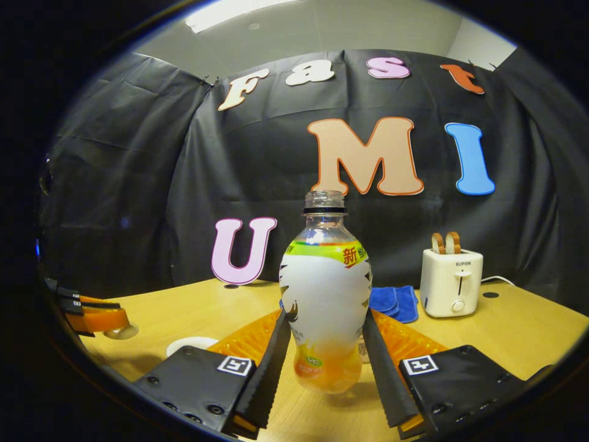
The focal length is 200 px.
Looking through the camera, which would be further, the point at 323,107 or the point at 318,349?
the point at 323,107

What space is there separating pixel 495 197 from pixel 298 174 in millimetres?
722

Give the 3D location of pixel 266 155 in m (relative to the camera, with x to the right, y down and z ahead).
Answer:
(-0.120, -0.298, 0.749)

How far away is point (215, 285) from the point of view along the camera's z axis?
0.706m

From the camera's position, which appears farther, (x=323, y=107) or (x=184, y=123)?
(x=184, y=123)

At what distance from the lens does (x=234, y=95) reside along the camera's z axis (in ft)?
2.815

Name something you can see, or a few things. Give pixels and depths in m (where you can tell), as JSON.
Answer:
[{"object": "clear plastic water bottle", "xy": [324, 294]}, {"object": "toaster", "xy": [451, 281], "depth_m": 0.298}]

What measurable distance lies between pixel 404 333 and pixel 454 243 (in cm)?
44.5

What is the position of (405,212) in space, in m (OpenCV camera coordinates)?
(0.346, -0.032, 0.545)

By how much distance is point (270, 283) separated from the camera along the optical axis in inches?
28.95

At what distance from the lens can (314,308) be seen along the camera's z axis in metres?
0.099

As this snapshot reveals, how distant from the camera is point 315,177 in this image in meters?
0.669

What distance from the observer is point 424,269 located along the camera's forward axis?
447 millimetres

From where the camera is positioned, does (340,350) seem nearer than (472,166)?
Yes

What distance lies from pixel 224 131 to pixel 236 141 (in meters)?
0.133

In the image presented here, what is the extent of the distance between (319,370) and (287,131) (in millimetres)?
809

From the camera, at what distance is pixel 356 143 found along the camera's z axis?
593 mm

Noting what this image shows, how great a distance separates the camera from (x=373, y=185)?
1.909ft
